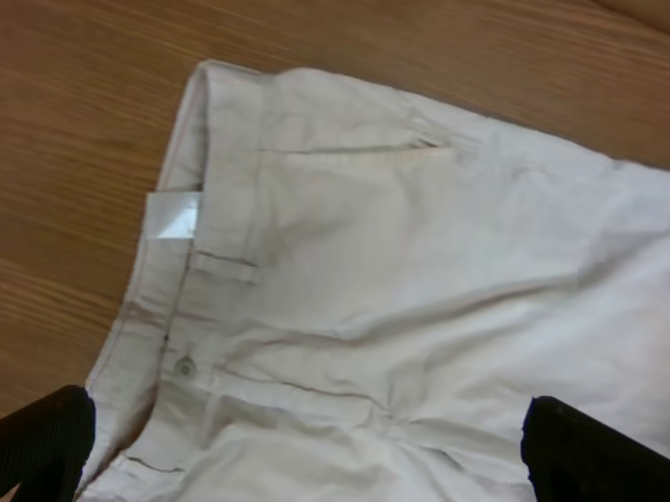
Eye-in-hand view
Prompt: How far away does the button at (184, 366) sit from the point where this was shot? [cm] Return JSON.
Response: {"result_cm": 36.2}

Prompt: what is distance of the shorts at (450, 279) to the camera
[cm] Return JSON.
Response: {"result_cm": 39.3}

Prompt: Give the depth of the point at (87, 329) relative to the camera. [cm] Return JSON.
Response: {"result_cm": 34.9}

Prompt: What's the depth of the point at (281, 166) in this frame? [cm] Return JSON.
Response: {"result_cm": 36.9}

